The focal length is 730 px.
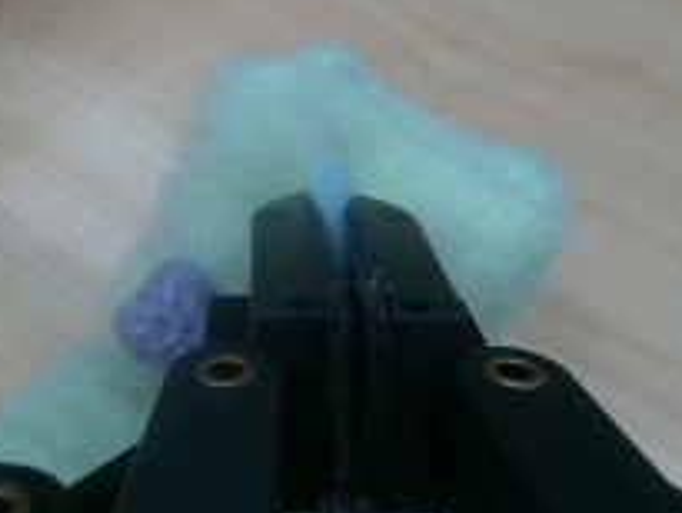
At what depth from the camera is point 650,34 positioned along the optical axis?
0.850ft

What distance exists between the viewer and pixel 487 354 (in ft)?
0.258

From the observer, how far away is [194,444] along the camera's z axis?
0.062 meters

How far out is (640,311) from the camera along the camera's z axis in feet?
0.652

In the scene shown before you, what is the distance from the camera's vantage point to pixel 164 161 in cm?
20.3

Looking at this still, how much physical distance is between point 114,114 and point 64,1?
0.055m

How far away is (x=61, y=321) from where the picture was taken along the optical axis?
0.569 feet

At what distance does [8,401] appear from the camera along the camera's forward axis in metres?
0.159

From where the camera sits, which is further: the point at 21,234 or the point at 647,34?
the point at 647,34

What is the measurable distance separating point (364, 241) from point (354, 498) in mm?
33

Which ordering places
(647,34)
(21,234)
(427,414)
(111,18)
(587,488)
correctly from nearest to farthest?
(587,488), (427,414), (21,234), (111,18), (647,34)

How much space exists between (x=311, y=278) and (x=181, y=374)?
0.022 metres

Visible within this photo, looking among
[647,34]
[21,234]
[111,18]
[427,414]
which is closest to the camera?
[427,414]

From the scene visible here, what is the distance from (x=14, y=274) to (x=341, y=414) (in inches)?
4.97

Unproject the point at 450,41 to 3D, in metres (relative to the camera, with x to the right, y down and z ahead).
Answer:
(0.036, -0.072, 0.245)

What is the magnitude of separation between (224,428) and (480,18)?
0.220m

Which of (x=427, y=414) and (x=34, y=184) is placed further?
(x=34, y=184)

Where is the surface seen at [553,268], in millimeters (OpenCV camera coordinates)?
(56, 3, 202)

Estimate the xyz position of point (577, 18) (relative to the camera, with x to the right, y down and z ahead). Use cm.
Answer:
(8.1, -8.3, 25.9)

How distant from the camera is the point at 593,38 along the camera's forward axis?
25.5cm

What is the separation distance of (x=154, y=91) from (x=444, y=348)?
163 mm

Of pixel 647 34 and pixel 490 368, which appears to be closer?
pixel 490 368

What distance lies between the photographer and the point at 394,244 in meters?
0.098
